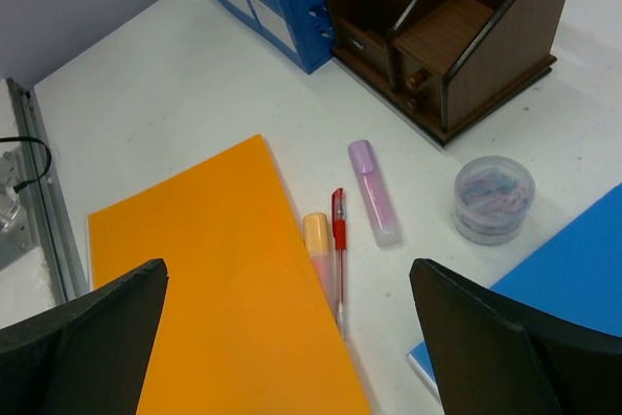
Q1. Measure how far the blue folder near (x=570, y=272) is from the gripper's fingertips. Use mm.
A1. 279

